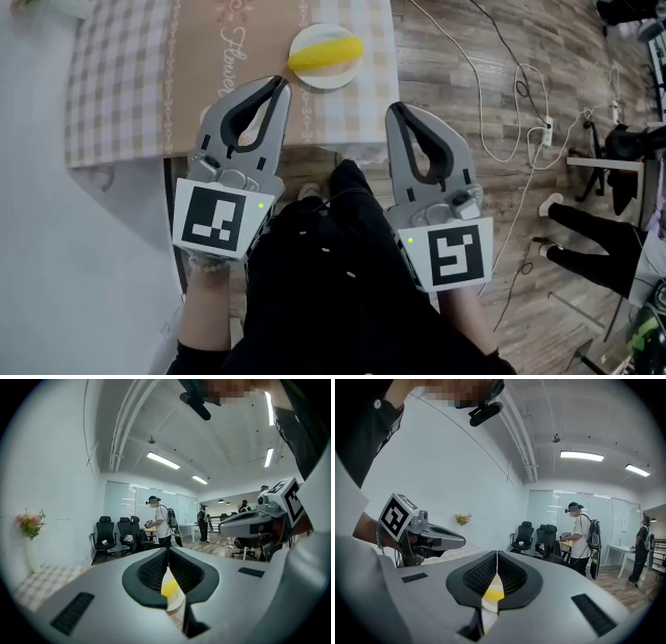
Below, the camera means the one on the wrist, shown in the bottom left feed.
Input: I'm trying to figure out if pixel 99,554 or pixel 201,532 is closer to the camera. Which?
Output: Pixel 99,554
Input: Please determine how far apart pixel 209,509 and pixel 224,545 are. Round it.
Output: Approximately 436 centimetres
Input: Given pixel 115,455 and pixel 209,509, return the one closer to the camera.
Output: Pixel 115,455
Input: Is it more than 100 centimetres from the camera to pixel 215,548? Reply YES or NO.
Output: YES
